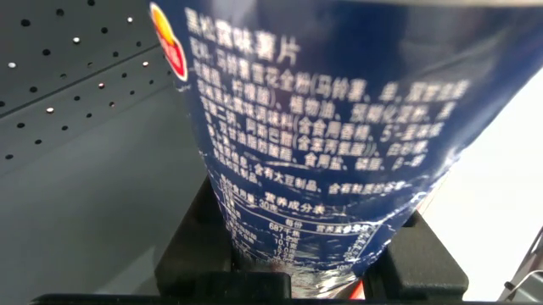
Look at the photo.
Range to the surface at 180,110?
It's about 30 centimeters away.
